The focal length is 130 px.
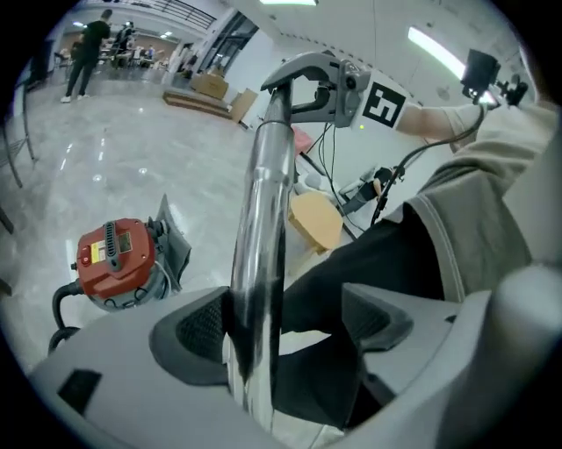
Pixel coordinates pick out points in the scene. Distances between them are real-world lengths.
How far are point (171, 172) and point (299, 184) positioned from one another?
1.848 m

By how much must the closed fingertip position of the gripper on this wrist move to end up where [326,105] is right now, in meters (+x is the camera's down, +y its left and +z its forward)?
(-0.233, -0.054, 0.042)

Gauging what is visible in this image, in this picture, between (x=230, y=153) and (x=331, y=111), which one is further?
(x=230, y=153)

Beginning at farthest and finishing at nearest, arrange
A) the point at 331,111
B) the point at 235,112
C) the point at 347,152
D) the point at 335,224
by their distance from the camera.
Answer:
1. the point at 235,112
2. the point at 347,152
3. the point at 335,224
4. the point at 331,111

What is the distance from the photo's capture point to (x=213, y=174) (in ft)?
4.303

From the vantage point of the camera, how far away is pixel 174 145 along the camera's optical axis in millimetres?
1149

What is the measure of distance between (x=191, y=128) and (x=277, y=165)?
100.91 inches

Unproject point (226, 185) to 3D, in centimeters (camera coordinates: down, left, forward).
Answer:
(-43.9, 63.1, 133.6)

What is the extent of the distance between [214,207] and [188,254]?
76.0 cm

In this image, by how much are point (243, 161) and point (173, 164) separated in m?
1.065

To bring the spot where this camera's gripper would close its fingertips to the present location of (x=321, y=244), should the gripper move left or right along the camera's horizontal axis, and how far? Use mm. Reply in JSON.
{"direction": "right", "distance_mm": 246}

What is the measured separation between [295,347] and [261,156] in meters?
1.096

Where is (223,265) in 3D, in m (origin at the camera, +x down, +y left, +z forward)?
(0.269, 0.413, 0.833)

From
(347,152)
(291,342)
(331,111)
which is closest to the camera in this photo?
(331,111)

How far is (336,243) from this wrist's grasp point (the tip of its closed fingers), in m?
1.003

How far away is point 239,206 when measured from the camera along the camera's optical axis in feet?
4.180

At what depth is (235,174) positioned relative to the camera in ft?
5.121

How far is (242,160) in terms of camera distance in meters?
1.888

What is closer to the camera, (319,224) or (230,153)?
(319,224)

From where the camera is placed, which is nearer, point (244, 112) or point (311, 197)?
point (311, 197)

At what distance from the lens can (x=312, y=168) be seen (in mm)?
2652

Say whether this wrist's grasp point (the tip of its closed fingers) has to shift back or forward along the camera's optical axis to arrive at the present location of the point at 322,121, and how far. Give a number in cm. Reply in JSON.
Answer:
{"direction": "forward", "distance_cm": 6.4}

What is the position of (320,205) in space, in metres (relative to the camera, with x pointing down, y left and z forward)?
(-0.199, -0.351, 1.271)

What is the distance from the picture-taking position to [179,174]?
100.6cm

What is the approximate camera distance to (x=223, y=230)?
1.000 metres

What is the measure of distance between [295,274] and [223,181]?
121.1 centimetres

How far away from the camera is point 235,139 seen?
87.75 inches
